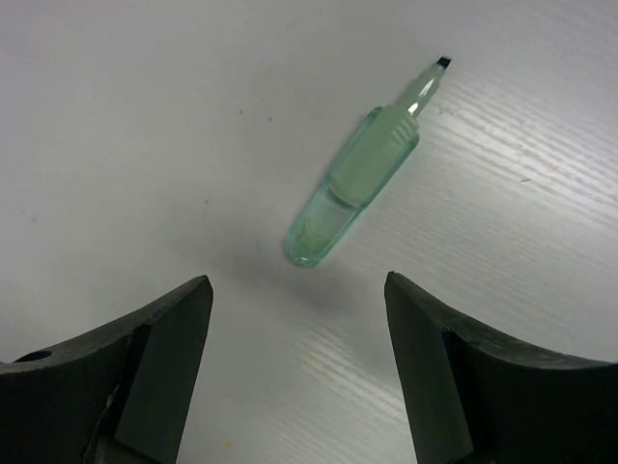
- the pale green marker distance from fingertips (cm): 8.1
